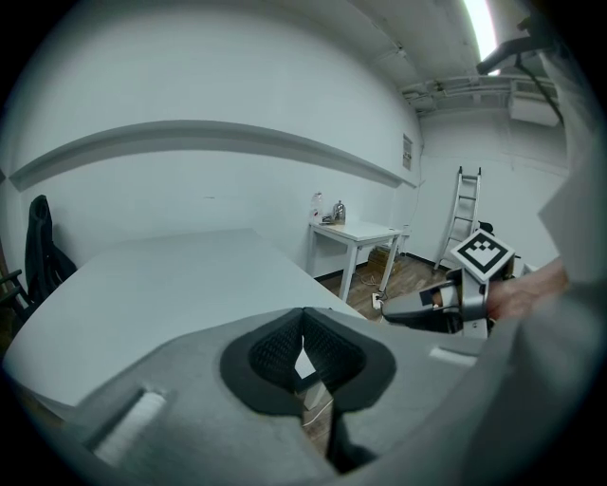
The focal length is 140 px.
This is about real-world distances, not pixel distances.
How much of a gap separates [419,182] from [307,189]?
2.609 metres

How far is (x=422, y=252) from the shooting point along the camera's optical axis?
8.032ft

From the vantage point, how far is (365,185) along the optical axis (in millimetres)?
1683

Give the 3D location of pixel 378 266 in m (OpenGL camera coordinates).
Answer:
(1.181, -0.390, -2.036)

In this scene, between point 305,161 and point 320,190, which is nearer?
point 305,161

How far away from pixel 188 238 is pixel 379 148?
2.105m

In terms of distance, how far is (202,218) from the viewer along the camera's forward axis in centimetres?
92.1

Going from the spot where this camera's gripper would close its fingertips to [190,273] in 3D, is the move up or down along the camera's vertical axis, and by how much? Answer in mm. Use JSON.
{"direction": "down", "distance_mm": 57}

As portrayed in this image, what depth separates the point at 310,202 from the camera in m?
1.351

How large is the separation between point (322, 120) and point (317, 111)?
0.285ft

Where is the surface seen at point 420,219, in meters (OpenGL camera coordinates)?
(2.392, 0.429, -2.398)

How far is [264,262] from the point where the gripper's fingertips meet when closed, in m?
0.452

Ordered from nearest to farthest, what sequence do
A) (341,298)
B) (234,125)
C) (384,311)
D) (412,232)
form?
(384,311) < (234,125) < (341,298) < (412,232)

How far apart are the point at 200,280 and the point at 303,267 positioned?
4.001 feet

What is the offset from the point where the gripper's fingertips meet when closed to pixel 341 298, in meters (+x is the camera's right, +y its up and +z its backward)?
(0.320, -0.423, -1.004)

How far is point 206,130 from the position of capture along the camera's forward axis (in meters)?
0.745

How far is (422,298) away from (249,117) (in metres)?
1.181

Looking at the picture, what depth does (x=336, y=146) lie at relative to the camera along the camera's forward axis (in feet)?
3.728

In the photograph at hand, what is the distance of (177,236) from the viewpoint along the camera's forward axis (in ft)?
2.557

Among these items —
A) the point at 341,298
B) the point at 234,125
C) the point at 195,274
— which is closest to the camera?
the point at 195,274

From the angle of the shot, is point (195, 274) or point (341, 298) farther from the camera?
point (341, 298)

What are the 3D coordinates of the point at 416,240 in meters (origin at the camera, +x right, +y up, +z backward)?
(2.384, 0.007, -2.518)

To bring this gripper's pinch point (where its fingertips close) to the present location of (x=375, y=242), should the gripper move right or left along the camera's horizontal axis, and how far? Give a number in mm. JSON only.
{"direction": "right", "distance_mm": 606}

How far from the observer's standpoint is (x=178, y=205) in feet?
2.650

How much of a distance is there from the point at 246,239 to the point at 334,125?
4.020ft

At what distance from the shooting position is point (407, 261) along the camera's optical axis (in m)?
2.496

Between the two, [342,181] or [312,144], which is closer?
[312,144]
